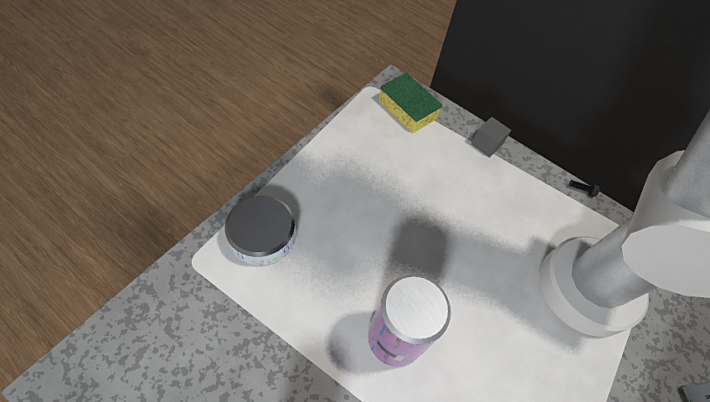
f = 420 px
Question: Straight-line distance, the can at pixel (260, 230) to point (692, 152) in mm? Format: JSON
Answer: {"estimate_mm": 427}

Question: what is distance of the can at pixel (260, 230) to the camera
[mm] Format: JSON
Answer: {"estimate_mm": 515}

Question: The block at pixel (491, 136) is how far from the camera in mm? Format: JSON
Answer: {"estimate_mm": 621}

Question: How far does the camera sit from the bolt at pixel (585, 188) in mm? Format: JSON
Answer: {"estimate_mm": 619}

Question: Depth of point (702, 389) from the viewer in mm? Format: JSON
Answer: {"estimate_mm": 469}

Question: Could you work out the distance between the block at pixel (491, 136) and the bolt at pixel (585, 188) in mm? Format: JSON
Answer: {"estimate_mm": 156}

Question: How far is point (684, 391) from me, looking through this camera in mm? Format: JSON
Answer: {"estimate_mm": 491}

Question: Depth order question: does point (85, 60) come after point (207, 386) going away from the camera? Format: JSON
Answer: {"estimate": true}

